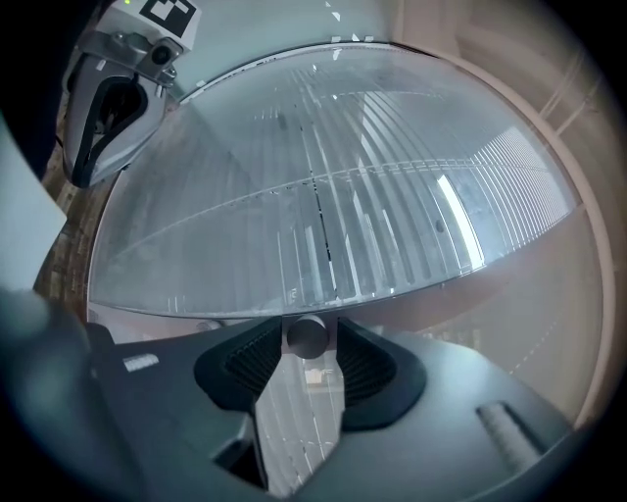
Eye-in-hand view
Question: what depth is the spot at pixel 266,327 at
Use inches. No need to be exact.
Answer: 3in

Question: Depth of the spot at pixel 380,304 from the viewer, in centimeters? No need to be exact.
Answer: 11cm

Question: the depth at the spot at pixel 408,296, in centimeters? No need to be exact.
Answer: 10cm

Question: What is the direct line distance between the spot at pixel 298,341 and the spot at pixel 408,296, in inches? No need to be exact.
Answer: 4in

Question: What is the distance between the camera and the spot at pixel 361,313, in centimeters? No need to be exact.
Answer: 12cm

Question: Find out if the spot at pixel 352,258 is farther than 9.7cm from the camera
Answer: yes

